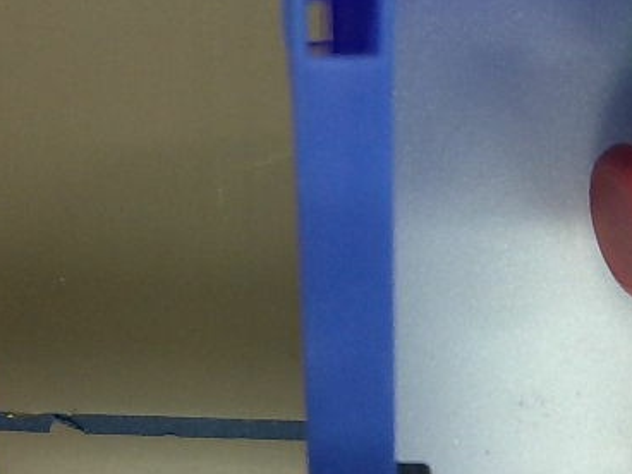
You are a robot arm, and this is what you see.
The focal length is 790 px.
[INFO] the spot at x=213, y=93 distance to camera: 32.7 centimetres
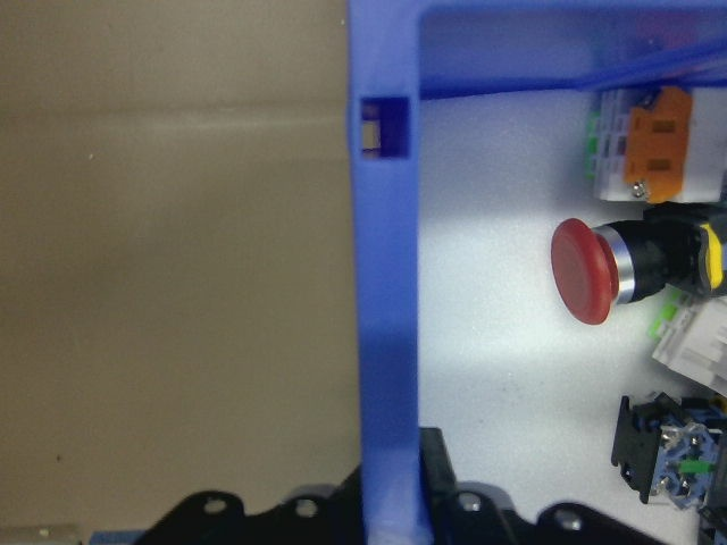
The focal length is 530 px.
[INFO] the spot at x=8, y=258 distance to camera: 25.7 centimetres
